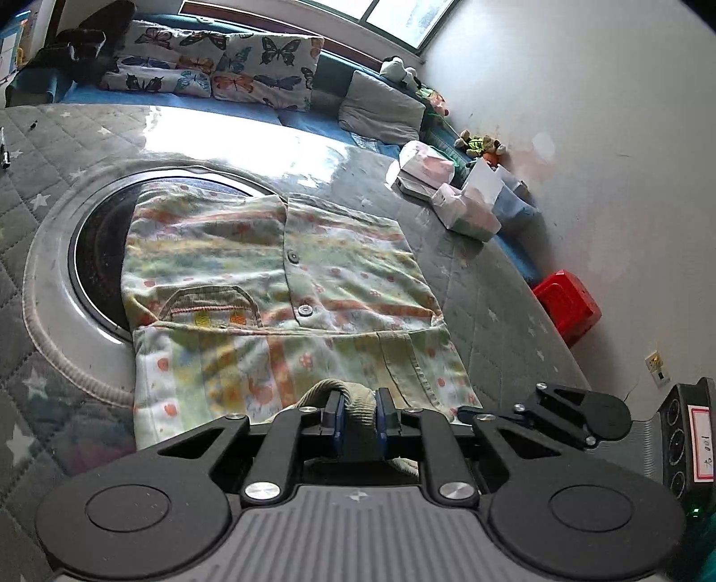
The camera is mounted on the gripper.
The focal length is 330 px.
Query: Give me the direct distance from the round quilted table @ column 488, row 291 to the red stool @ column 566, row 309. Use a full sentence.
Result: The segment joining the round quilted table @ column 488, row 291 and the red stool @ column 566, row 309 has a length of 1.15 meters.
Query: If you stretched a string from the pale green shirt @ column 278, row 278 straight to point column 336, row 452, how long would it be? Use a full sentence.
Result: From the pale green shirt @ column 278, row 278 to point column 336, row 452 it is 0.22 meters.
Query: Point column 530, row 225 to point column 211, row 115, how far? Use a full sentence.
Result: Point column 530, row 225 and point column 211, row 115 sit about 1.93 meters from each other.
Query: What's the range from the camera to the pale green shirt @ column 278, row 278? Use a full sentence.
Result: Seen from the camera, the pale green shirt @ column 278, row 278 lies at a depth of 0.30 meters.
